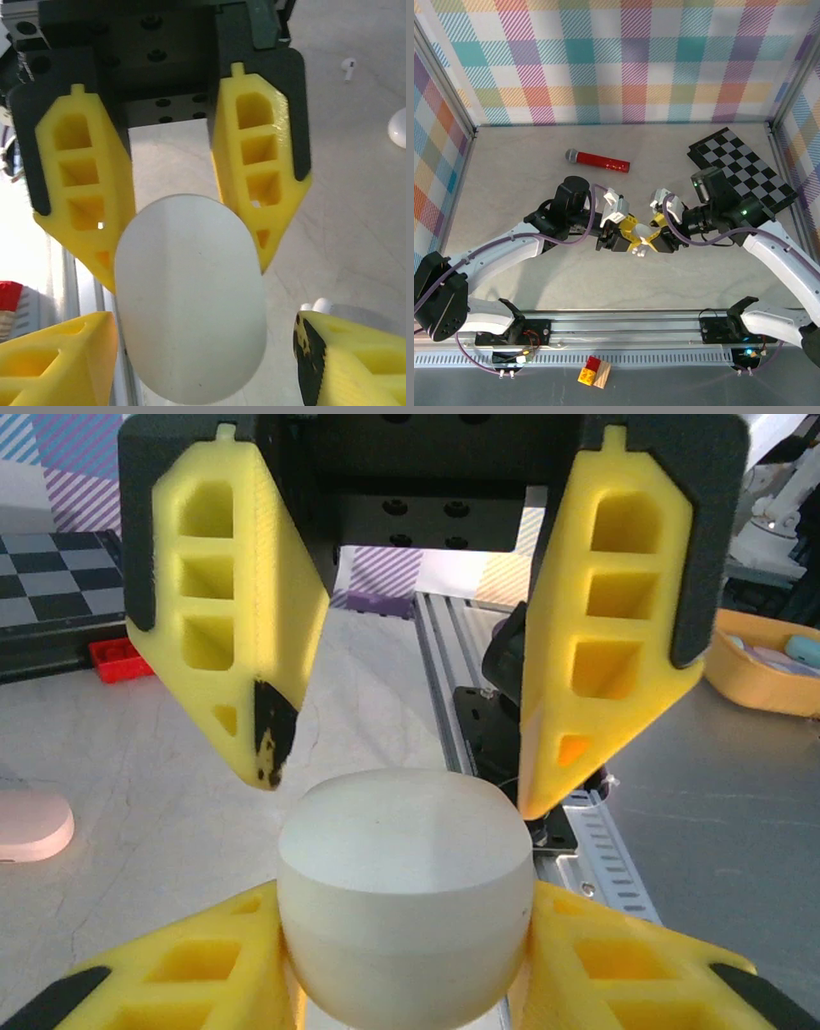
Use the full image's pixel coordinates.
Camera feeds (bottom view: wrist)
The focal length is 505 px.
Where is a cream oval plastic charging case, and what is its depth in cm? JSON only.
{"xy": [404, 902], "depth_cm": 6.0}
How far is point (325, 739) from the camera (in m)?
0.438
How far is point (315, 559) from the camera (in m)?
0.122
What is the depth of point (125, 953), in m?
0.063
